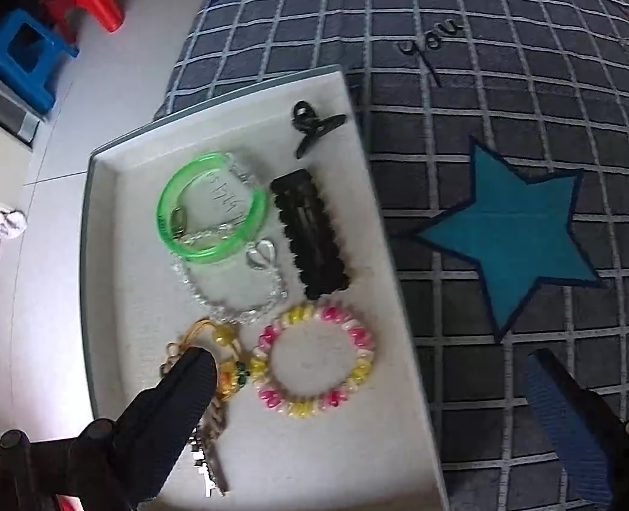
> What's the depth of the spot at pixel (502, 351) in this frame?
About 19.1 cm.
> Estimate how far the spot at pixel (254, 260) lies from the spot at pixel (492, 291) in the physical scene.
About 14.6 cm.
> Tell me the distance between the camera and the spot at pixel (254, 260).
About 22.8 cm.
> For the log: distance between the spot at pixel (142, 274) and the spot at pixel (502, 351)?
About 24.5 cm.
